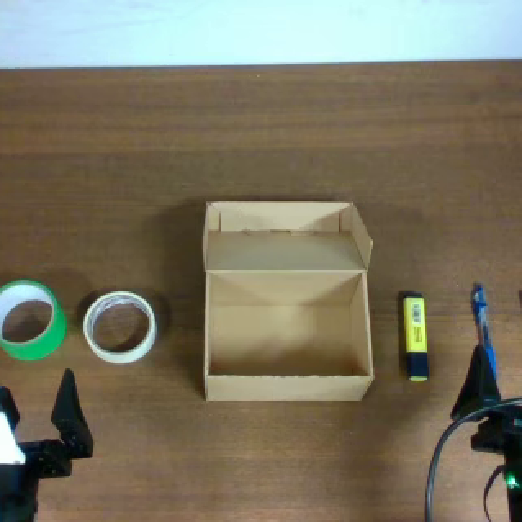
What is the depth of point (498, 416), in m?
0.704
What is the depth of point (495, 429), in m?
0.702
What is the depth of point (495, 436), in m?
0.707
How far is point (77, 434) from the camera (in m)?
0.710
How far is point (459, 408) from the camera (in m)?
0.741
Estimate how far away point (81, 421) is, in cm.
74.9
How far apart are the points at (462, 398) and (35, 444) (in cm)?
42.0
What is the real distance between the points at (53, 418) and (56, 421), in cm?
0.5
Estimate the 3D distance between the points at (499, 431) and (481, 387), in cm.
4.3
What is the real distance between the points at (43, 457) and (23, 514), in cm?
5.4
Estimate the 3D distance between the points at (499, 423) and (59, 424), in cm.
41.1
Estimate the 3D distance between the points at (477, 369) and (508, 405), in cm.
6.6
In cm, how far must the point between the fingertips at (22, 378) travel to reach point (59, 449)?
9.0
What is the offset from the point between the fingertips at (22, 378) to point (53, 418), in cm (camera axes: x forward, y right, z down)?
-7.3, 5.0, 2.8
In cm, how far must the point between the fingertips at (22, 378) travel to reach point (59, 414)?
9.4
